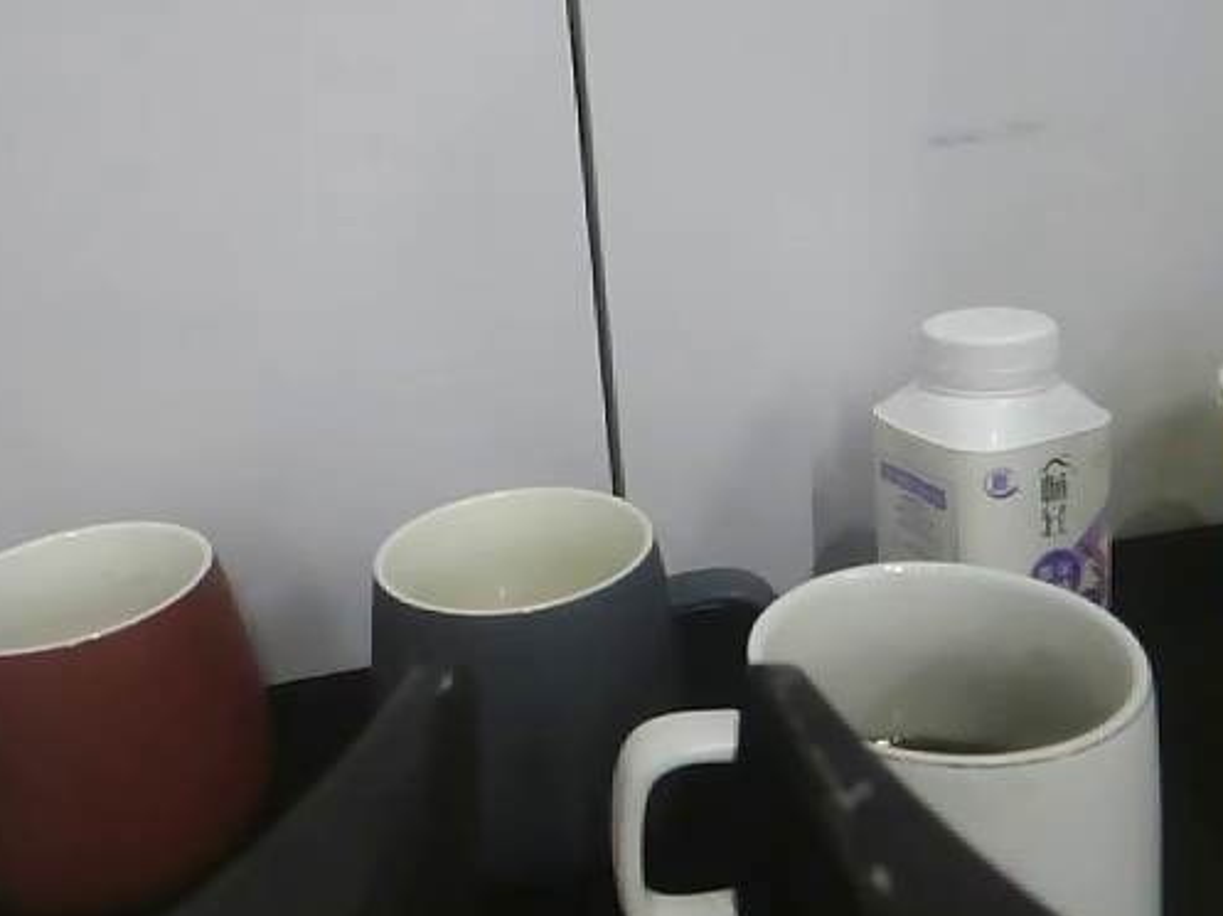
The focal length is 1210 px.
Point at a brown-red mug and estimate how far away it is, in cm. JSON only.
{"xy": [70, 703], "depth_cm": 31.1}
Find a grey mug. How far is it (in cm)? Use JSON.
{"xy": [527, 666], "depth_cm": 30.2}
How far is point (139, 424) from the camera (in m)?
0.408
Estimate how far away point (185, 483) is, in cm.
41.7
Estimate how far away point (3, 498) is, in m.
0.408
